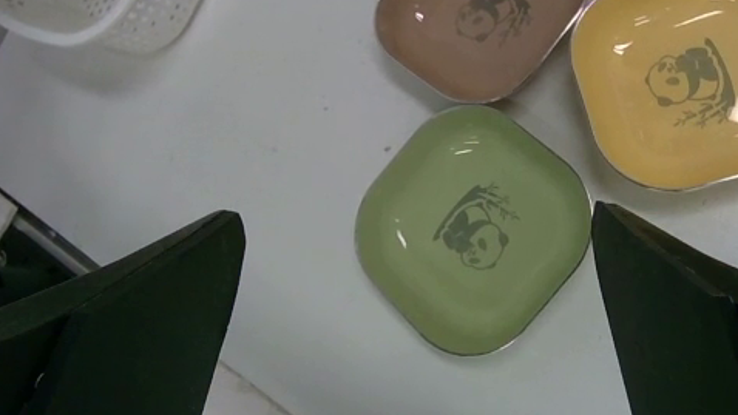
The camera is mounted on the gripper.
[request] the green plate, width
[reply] 13.9 cm
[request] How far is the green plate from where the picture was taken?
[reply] 42.6 cm
